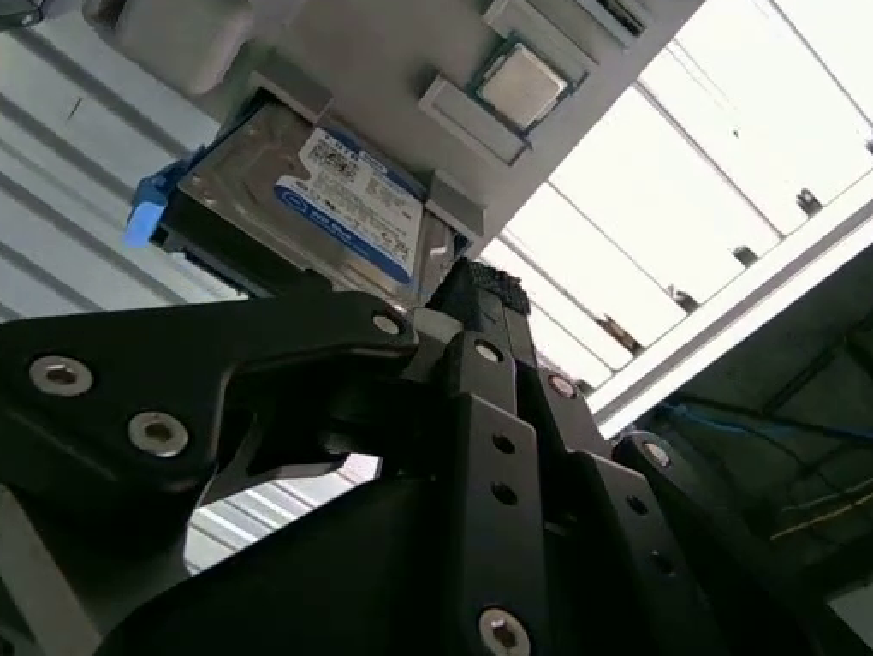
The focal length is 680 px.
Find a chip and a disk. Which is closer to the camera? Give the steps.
Chip: pixel (517, 83), depth ≈ 31.1 cm
Disk: pixel (339, 196), depth ≈ 26.6 cm
Depths: 26.6 < 31.1
Closer: disk
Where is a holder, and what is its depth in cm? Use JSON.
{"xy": [404, 17], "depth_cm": 30.7}
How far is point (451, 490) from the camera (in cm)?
8.0
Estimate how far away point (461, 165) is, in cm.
34.2
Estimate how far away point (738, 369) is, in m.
1.349
